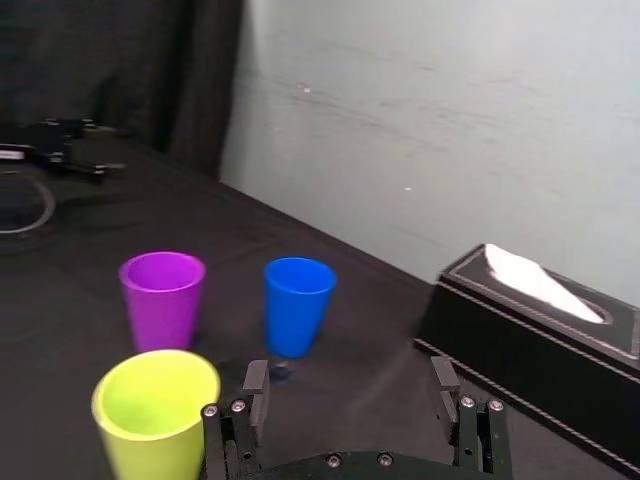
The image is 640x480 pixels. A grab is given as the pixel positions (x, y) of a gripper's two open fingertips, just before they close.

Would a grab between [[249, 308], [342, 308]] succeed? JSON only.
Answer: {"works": true}

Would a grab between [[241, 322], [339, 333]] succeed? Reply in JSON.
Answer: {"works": false, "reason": "slips"}

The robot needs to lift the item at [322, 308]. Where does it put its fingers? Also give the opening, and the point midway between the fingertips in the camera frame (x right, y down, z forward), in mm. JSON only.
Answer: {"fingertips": [[251, 293], [339, 308]], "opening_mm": 84, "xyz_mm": [-27, 52, 373]}

